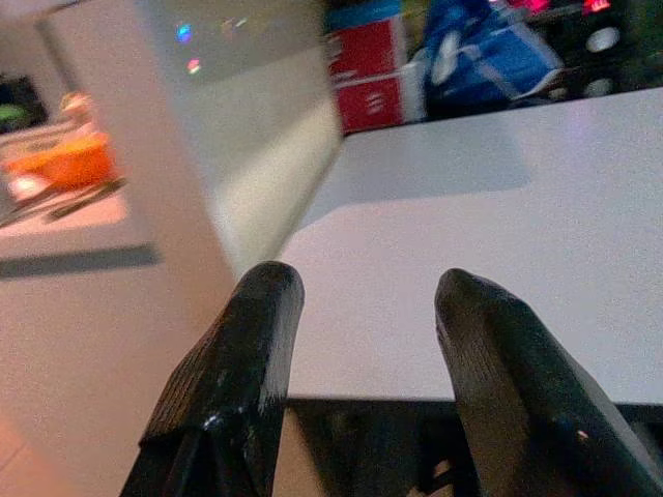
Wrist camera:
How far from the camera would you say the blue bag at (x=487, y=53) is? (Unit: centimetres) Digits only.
86.2
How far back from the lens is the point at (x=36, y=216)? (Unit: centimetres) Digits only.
58.3
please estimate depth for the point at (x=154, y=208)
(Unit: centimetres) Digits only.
40.6
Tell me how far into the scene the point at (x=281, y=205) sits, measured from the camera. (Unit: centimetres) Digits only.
56.9
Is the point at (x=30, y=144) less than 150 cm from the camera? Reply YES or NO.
YES
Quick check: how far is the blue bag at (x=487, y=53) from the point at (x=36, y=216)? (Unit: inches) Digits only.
33.7
